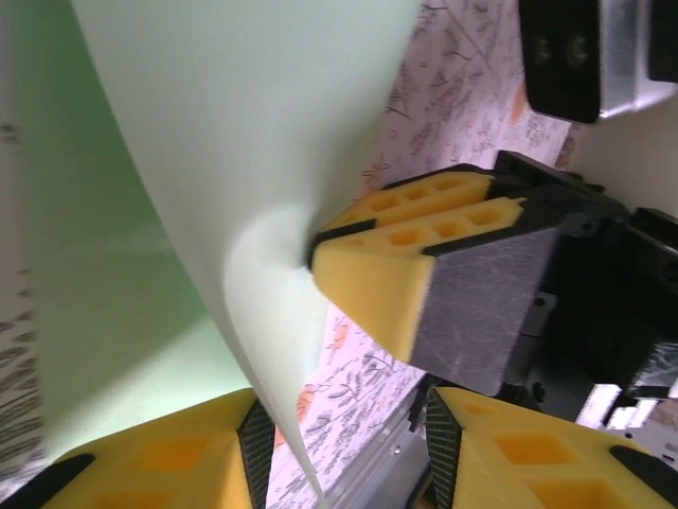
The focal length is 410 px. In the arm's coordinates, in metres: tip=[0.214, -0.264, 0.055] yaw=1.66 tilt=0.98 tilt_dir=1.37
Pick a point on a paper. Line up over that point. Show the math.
Paper: pixel (248, 103)
Going straight down, the gripper lands at: (222, 326)
Offset right in the picture ≈ 0.020 m
Offset up in the picture ≈ 0.054 m
Picture right, in the arm's axes = (cos(yaw), sin(yaw)) = (cos(1.66), sin(1.66)) = (-0.089, 0.996)
Picture up, in the arm's axes = (-sin(yaw), cos(yaw)) = (-0.996, -0.089)
Move = offset right × picture right + offset up × picture up = 0.020 × (-0.089, 0.996) + 0.054 × (-0.996, -0.089) = (-0.056, 0.015) m
Target = tip + move = (0.214, -0.264) + (-0.056, 0.015) = (0.158, -0.249) m
Distance to move = √((-0.056)² + 0.015²) = 0.058 m
Lined up to begin with (within 0.02 m)? 0.058 ≥ 0.02, so no
